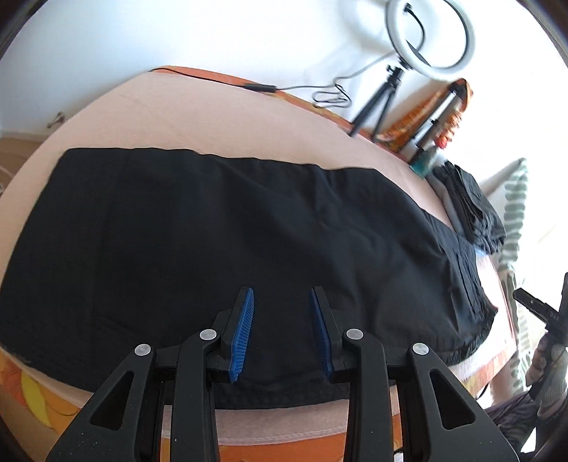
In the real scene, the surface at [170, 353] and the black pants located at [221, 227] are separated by 10.9 centimeters, point to point.
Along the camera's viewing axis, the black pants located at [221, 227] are 16.3 centimeters out.
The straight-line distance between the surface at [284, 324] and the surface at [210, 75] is 49.4 centimeters.
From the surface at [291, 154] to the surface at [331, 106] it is 31.9 centimeters.
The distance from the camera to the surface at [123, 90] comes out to 24.1 centimeters.
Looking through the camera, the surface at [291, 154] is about 28.0 centimeters away.
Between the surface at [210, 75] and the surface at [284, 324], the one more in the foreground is the surface at [284, 324].
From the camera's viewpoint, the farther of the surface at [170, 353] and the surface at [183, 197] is the surface at [183, 197].
